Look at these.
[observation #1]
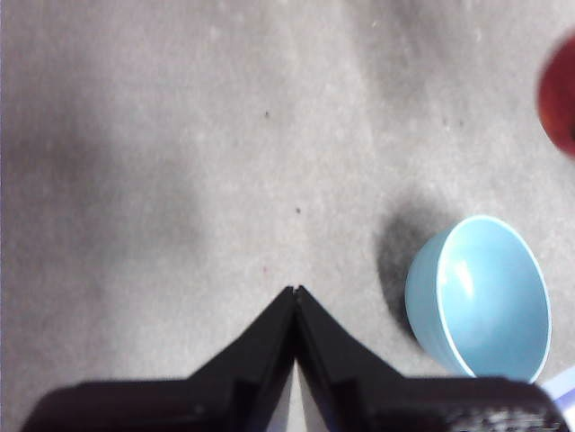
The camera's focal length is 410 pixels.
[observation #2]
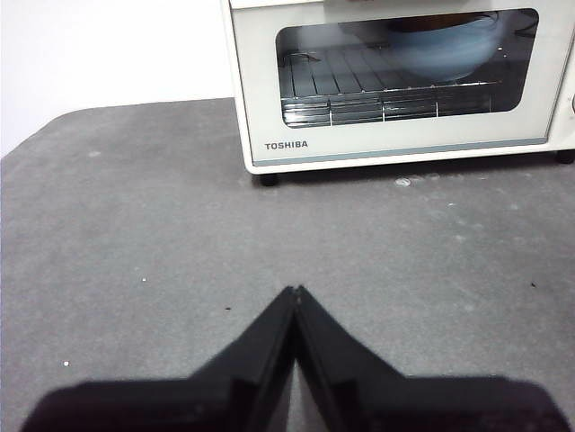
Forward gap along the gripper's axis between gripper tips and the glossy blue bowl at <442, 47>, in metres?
~0.270 meters

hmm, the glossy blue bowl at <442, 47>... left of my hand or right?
Right

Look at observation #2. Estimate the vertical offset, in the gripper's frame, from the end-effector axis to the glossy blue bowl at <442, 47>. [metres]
Up 0.085 meters

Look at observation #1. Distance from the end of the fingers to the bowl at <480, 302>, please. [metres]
~0.263 meters

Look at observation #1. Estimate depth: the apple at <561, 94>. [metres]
~0.222 meters

